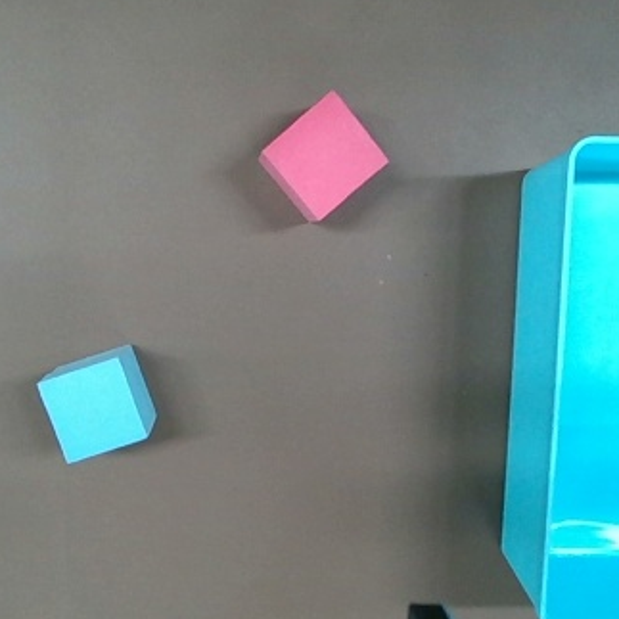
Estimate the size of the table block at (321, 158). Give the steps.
Real size ~ 6.3 cm
Edges: (284, 190), (361, 126)
Size in pixels = sqrt((361 - 284)**2 + (190 - 126)**2) = 100 px
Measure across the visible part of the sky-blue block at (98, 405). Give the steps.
Real size ~ 6.5 cm
Edges: (83, 359), (113, 450)
Size in pixels = sqrt((113 - 83)**2 + (450 - 359)**2) = 96 px
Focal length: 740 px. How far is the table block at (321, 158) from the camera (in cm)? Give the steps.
Depth = focal length * real size / size in pixels = 740 * 6.3 / 100 = 46.6 cm
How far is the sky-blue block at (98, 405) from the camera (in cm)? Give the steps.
Depth = focal length * real size / size in pixels = 740 * 6.5 / 96 = 50.1 cm
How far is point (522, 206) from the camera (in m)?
0.537
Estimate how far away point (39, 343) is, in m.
0.551
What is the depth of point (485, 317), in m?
0.554
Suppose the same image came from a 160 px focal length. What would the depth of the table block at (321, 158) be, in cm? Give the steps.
Depth = focal length * real size / size in pixels = 160 * 6.3 / 100 = 10.1 cm
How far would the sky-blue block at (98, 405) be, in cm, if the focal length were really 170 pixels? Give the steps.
Depth = focal length * real size / size in pixels = 170 * 6.5 / 96 = 11.5 cm
